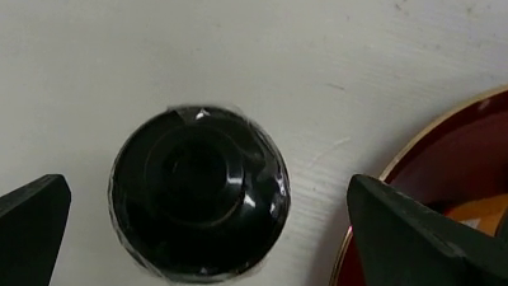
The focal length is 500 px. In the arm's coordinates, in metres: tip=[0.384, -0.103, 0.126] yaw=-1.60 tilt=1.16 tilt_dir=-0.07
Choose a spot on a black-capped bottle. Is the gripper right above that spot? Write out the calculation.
Black-capped bottle: pixel (200, 192)
Going straight down, the gripper lands at: (206, 186)
Gap right in the picture ≈ -0.003 m
Gap up in the picture ≈ -0.007 m
Picture right, in the arm's axes = (cos(yaw), sin(yaw)) = (cos(-1.60), sin(-1.60)) = (-0.029, -1.000)
Picture up, in the arm's axes = (-sin(yaw), cos(yaw)) = (1.000, -0.029)
Move = gap right · picture right + gap up · picture up = -0.003 · (-0.029, -1.000) + (-0.007) · (1.000, -0.029) = (-0.007, 0.003) m
Target = tip + move = (0.384, -0.103) + (-0.007, 0.003) = (0.377, -0.100) m
Length of the move = √((-0.007)² + 0.003²) = 0.008 m
Lined up (within 0.02 m)? 0.008 < 0.02, so yes
